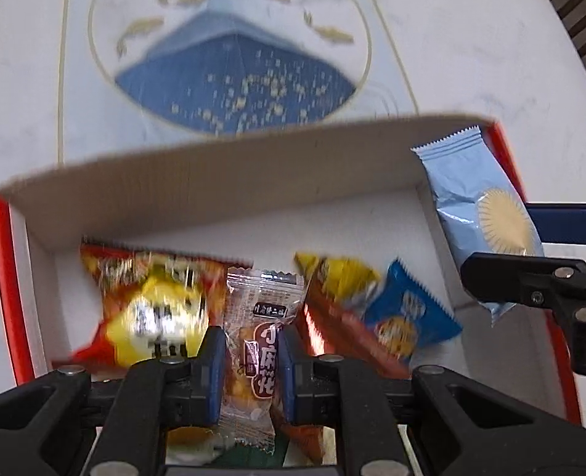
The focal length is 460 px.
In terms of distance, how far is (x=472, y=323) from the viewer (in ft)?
1.06

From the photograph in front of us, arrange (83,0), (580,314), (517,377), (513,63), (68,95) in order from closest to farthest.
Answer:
(580,314), (517,377), (68,95), (83,0), (513,63)

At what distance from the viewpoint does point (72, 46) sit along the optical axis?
319 millimetres

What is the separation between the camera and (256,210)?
309 mm

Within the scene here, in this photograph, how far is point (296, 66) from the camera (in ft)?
1.20

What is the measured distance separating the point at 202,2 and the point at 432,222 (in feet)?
0.89

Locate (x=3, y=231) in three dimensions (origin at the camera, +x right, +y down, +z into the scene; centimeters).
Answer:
(-12.6, -0.2, 17.3)

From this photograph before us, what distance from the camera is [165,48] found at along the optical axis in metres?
0.34

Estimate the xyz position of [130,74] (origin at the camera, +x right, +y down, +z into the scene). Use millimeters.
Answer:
(-124, -127, 326)

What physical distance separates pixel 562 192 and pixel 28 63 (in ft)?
1.65

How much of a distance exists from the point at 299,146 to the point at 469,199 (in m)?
0.09

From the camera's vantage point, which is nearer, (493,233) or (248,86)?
(493,233)

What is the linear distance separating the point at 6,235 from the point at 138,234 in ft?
0.37

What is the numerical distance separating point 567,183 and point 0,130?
0.52m

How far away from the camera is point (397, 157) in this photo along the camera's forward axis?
287mm

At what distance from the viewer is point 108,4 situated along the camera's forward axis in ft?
1.11

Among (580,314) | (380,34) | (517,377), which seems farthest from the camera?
(380,34)

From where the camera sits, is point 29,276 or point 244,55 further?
point 244,55

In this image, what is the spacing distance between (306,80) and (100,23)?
0.594 feet

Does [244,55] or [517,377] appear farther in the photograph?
[244,55]

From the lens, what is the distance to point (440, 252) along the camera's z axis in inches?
13.53

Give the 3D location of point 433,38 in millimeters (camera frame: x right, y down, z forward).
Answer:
(145, -199, 420)

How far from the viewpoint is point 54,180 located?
186 mm
